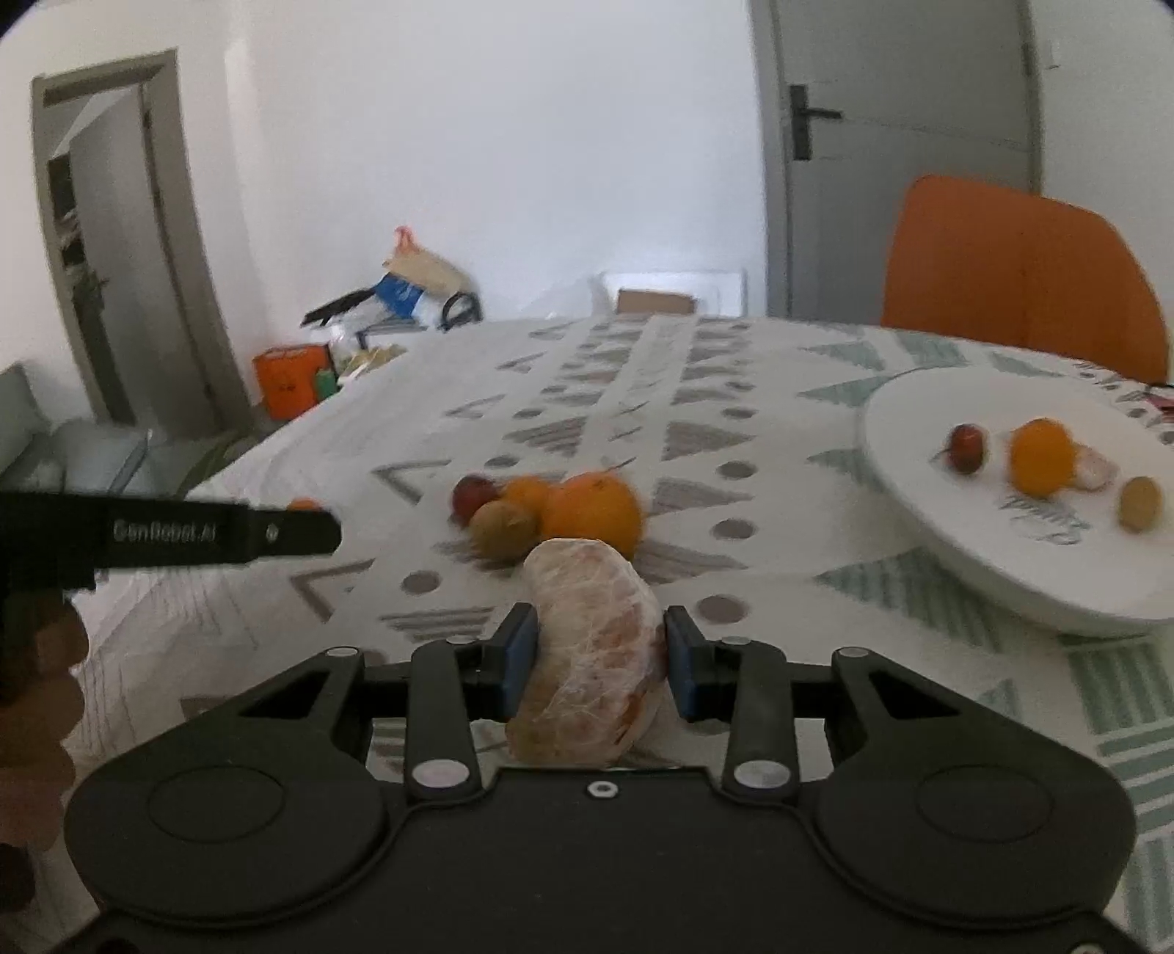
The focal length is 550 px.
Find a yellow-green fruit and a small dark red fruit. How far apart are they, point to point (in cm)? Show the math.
Yellow-green fruit: at (503, 531), depth ≈ 22.4 cm
Small dark red fruit: at (968, 442), depth ≈ 23.0 cm
Offset in the image plane ≈ 22.6 cm
Depth offset = 23.0 - 22.4 = 0.6 cm
Total distance = sqrt(offset in the image plane^2 + depth offset^2) = sqrt(22.6^2 + 0.6^2) = 22.6 cm
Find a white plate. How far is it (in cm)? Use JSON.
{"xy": [1057, 561], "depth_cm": 17.9}
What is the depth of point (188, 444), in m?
2.335
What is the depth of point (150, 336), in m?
2.053
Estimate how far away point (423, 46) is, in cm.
138.1
